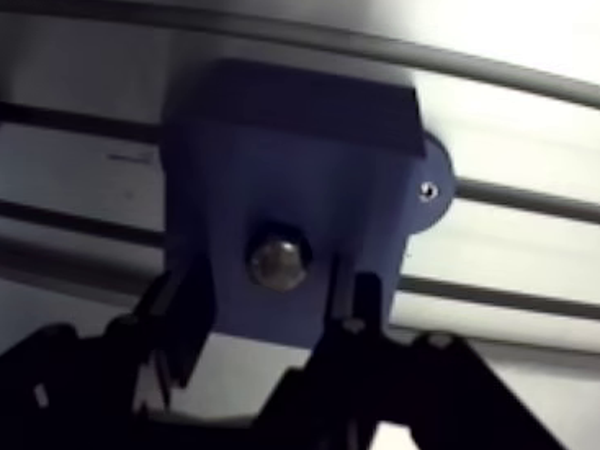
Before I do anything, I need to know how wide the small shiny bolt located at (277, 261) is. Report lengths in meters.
The true width of the small shiny bolt located at (277, 261) is 0.017 m.
